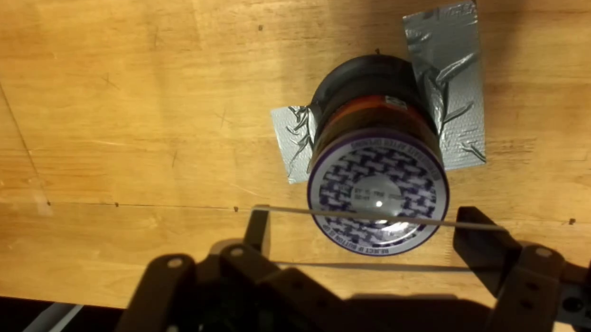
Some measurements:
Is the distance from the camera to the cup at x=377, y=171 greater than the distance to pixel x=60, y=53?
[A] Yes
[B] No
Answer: [B] No
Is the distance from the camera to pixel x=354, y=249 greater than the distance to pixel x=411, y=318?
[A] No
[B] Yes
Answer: [B] Yes
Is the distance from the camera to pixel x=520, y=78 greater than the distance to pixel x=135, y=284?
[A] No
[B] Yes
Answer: [A] No
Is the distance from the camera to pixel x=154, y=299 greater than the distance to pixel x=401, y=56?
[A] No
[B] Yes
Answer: [A] No
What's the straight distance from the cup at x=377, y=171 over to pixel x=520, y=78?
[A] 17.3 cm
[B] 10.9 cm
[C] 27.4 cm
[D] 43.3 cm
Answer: [A] 17.3 cm
